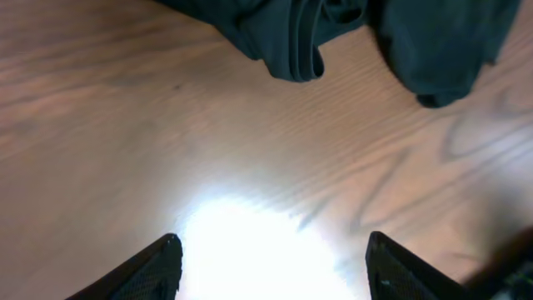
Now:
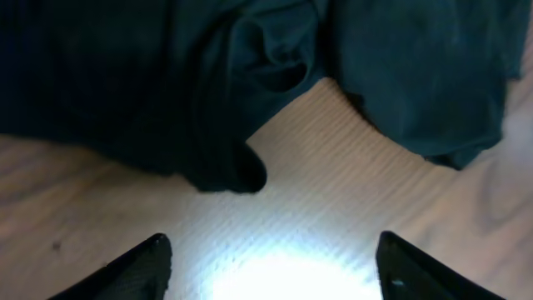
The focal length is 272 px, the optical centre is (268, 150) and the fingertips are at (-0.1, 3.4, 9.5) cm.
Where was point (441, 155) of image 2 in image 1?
[429, 95]
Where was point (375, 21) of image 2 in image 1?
out of view
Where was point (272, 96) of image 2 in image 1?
[335, 25]
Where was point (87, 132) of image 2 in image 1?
[222, 14]
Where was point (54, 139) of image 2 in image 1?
[194, 16]
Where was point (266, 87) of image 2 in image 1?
[333, 18]
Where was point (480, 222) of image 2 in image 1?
[442, 154]
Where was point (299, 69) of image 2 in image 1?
[356, 11]
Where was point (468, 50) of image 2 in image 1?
[464, 31]
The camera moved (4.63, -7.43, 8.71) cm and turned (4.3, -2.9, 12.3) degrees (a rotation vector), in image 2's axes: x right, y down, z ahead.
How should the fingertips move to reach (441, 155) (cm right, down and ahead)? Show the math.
Same point in image 1: (429, 95)
Lens distortion: small
Without the rotation = (429, 95) rotated by (-4.3, 2.9, -12.3) degrees = (431, 80)
Parallax in y = 80 - 155 = -75 px
Pixels from centre = 80 - 150 = -70 px
Depth = (focal length * move down - pixels from centre * move ahead) / parallax = (272 * (-7.43) - (-70) * 8.71) / (-75) = (-2020.96 - (-609.7)) / (-75) = -1411.26 / (-75) = 18.8 cm
Right of the camera = (x - centre x) * depth / focal length = (441 - 268) * 18.8 / 272 = 12.0 cm
Down from the camera = (y - centre y) * depth / focal length = (155 - 150) * 18.8 / 272 = 0.3 cm
Offset = (right, down, depth) - fingertips = (12.0, 0.3, 18.8) - (-0.1, 3.4, 9.5) = (12.1, -3.1, 9.3) cm
Between the fingers? no
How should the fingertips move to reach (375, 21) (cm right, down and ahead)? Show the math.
Same point in image 1: out of view, so can't triangulate
Depth ~ 16.3 cm
Right of the camera = (x - centre x) * depth / focal length = (375 - 268) * 16.3 / 272 = 6.4 cm
Down from the camera = (y - centre y) * depth / focal length = (21 - 150) * 16.3 / 272 = -7.7 cm
Offset = (right, down, depth) - fingertips = (6.4, -7.7, 16.3) - (-0.1, 3.4, 9.5) = (6.5, -11.1, 6.8) cm
Between the fingers? no
